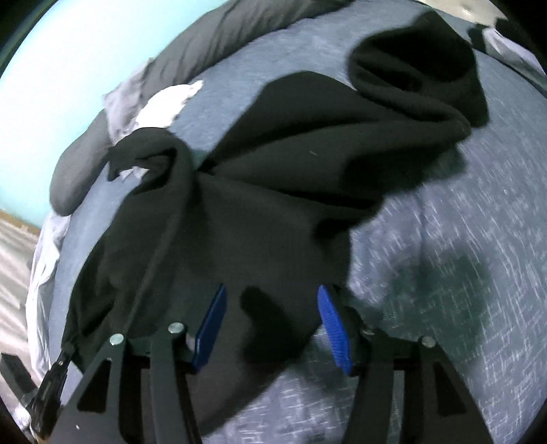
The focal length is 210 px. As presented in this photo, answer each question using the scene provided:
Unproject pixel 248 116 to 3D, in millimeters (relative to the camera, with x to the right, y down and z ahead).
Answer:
(-23, -106, 165)

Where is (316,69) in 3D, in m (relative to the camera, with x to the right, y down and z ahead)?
(0.066, -0.255, 0.242)

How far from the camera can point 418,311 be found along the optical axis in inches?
4.03

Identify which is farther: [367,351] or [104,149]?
[104,149]

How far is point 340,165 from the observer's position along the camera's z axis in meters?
0.11

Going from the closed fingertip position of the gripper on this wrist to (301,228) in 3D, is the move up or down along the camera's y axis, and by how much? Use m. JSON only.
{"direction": "up", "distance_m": 0.041}

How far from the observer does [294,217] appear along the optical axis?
0.14 meters

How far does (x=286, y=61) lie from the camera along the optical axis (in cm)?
29.8

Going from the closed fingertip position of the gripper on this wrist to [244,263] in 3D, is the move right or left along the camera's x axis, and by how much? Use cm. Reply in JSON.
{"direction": "left", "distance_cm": 2.1}

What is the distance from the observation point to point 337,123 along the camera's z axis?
0.430 feet

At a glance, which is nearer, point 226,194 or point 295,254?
point 295,254

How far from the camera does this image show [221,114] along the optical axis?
0.30 metres

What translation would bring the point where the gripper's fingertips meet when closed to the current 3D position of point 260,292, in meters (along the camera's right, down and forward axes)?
(-0.010, 0.001, 0.004)

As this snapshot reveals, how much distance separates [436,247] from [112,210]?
561 millimetres

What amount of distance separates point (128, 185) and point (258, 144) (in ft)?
1.25

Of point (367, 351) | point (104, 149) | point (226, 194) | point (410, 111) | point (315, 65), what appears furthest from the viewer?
point (104, 149)

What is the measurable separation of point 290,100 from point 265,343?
183mm

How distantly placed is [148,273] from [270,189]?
11.9 cm

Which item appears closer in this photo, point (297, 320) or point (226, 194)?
point (297, 320)

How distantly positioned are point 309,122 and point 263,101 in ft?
0.17

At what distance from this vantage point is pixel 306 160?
126 millimetres

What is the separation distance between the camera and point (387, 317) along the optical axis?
0.11m

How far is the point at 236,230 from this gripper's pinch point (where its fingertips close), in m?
0.05

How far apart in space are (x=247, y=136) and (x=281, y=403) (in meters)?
0.21

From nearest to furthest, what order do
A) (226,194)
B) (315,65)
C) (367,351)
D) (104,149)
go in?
(367,351), (226,194), (315,65), (104,149)

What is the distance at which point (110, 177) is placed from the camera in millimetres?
470

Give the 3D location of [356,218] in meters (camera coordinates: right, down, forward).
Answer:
(0.057, -0.012, 0.138)
